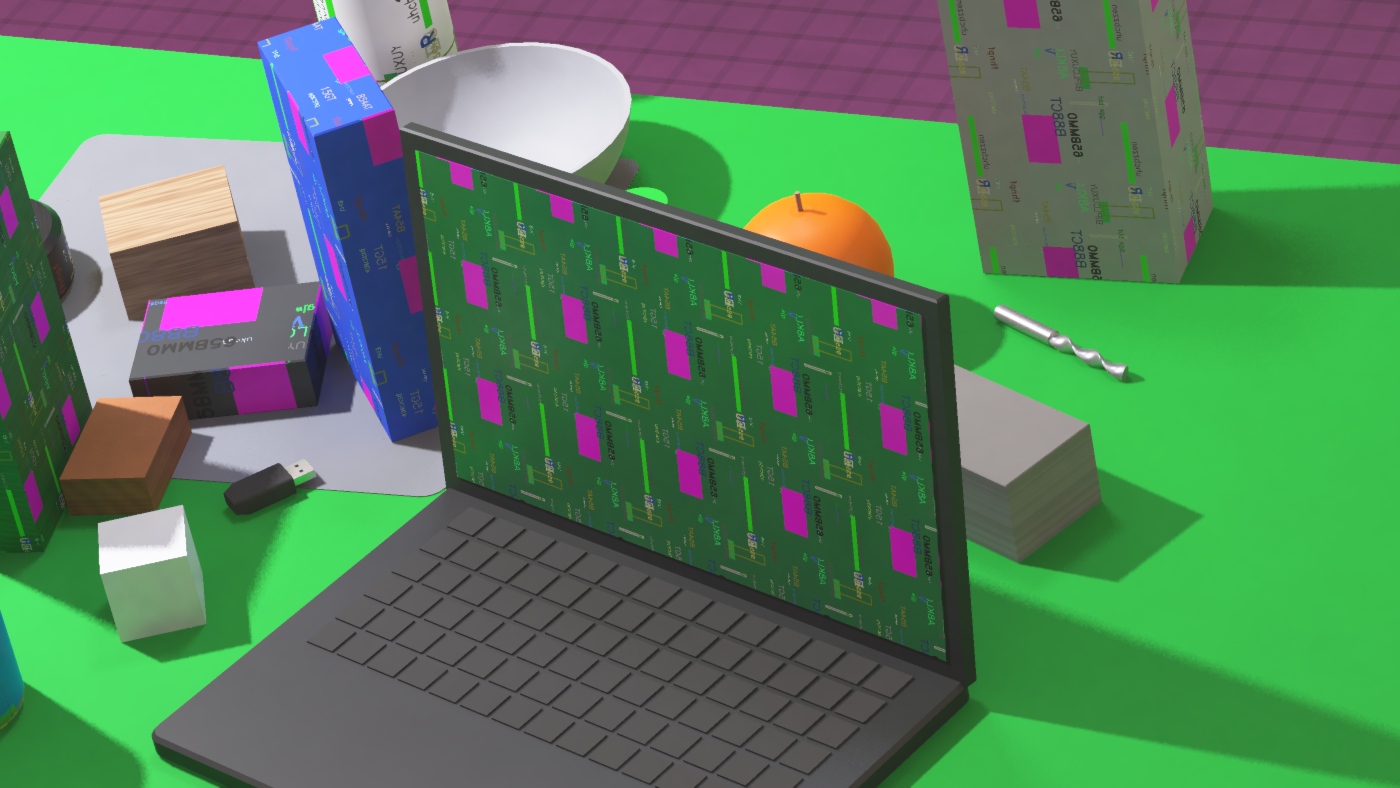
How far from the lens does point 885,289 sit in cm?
207.4

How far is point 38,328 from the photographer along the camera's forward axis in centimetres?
236.5

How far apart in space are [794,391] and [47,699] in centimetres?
38.7

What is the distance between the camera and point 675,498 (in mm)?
2224

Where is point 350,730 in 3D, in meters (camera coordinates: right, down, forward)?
(-0.153, 0.147, 2.195)

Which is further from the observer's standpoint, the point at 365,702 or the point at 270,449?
the point at 270,449

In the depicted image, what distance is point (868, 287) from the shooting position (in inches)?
81.91

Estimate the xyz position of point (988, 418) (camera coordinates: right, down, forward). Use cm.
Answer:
(12.9, 1.1, 224.9)

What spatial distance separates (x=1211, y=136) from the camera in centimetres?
397.7

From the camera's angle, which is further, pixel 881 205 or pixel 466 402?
pixel 881 205

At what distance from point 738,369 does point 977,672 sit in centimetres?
16.8

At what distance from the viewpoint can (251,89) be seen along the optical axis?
2.68 metres

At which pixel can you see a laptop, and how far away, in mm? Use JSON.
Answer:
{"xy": [631, 518], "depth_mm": 2251}

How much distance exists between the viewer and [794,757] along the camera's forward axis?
2.13 metres

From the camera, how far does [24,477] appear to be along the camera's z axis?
2344mm

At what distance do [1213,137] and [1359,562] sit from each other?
1811 mm

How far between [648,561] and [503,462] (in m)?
0.09

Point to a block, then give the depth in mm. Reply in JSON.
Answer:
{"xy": [125, 456], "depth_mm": 2380}

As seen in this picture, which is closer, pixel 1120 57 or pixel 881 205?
pixel 1120 57
